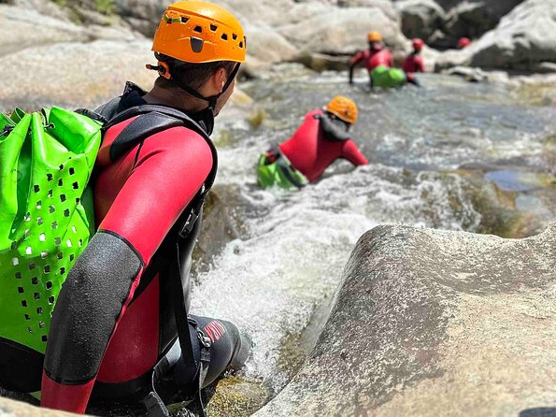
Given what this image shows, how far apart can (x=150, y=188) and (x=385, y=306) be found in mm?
1211

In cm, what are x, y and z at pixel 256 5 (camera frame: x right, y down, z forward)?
(-80, -758, 2167)

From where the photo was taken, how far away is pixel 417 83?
14.1 m

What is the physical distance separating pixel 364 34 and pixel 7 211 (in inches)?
719

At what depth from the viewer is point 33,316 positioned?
6.11ft

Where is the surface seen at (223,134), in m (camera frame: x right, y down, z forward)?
(-0.78, -1.07, 8.38)

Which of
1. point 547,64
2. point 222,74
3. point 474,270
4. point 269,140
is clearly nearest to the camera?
point 222,74

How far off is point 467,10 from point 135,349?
31.1 meters

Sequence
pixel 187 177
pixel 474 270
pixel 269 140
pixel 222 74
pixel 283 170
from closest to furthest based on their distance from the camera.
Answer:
1. pixel 187 177
2. pixel 222 74
3. pixel 474 270
4. pixel 283 170
5. pixel 269 140

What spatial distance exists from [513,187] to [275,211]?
2.79 m

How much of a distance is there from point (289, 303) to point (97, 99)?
16.1 ft

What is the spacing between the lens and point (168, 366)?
95.9 inches

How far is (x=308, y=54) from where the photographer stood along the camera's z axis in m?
17.4

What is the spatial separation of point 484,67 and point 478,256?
15408 millimetres

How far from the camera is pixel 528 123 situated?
10734 mm

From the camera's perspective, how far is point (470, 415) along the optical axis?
1742mm

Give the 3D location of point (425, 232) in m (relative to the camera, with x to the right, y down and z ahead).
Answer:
(0.77, 0.12, 3.03)

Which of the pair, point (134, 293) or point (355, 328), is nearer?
point (134, 293)

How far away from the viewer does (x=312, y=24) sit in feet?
62.8

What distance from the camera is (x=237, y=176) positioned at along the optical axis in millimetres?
6941

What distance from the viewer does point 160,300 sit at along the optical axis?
2140mm

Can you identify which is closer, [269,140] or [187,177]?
[187,177]

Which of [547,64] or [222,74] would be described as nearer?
[222,74]
